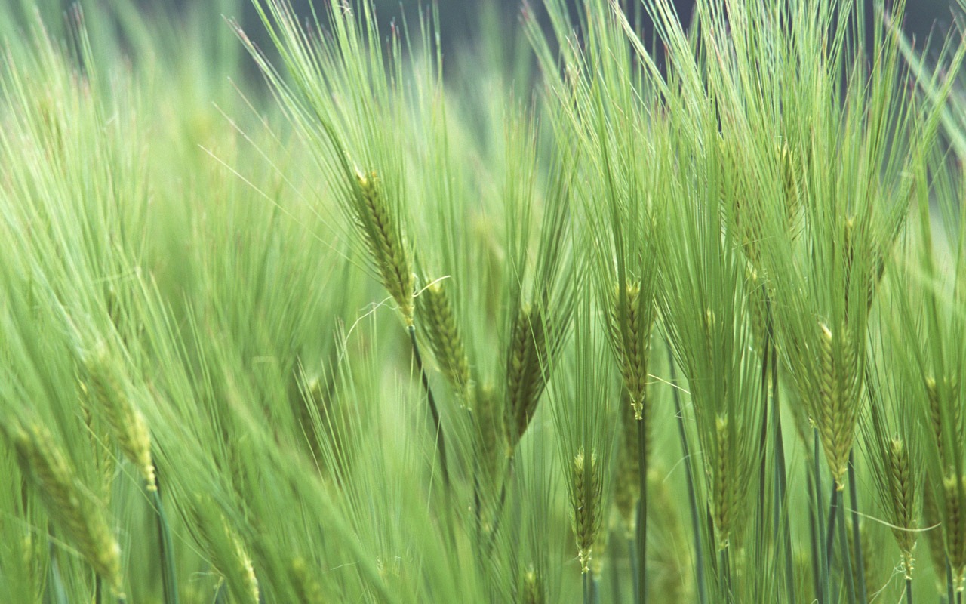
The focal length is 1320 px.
Find the real distance, not the image one, between the drooping wheat head at (385, 240) and the barley ear at (837, 402). I need it in inches.
Answer: Roughly 8 inches in a straight line.
Estimate the physical length of the drooping wheat head at (385, 240) from the picture. I need it in inches.
Answer: Maybe 3 inches.
Camera distance of the green stem at (432, 408) in inches?
Answer: Around 22 inches.
